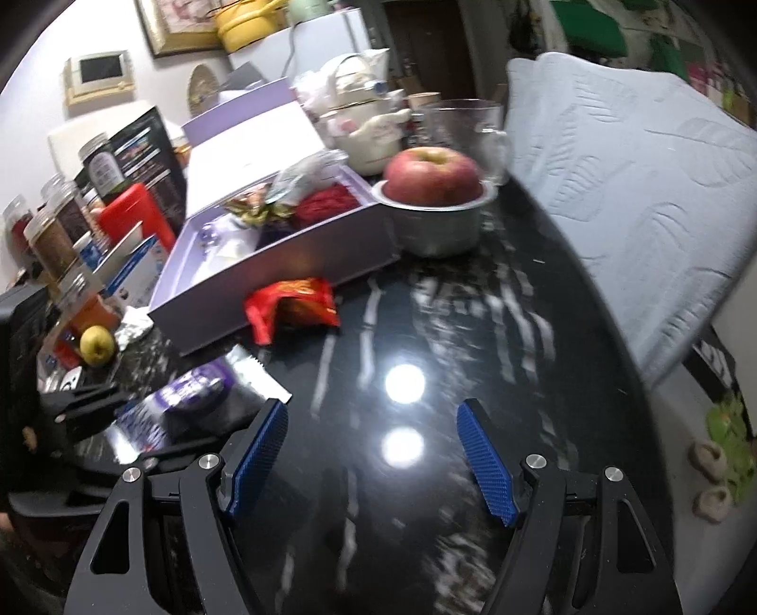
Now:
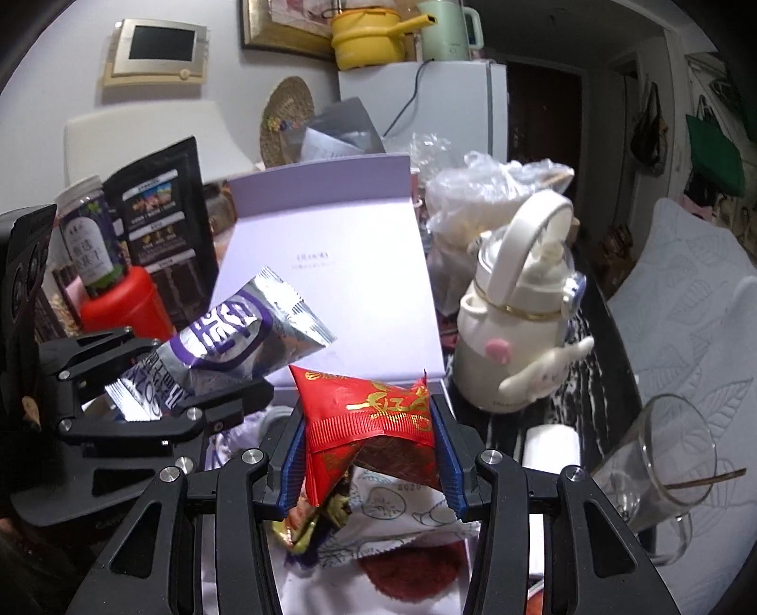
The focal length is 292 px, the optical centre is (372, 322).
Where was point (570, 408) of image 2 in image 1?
hidden
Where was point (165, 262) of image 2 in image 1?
[150, 183]
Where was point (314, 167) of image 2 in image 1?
[232, 101]
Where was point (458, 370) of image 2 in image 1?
hidden
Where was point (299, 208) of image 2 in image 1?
[229, 128]
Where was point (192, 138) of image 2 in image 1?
[154, 107]
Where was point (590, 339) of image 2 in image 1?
[405, 109]
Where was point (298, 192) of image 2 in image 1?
[226, 119]
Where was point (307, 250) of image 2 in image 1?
[240, 139]
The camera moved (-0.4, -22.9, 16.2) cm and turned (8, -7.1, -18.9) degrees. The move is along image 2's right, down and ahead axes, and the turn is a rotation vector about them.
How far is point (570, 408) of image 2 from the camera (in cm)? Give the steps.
In image 1: hidden, so can't triangulate
Depth by eye: about 24.5 cm
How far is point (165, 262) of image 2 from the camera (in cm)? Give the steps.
In image 1: (150, 183)
Lens distortion: too large to triangulate
Depth by eye: about 28.6 cm
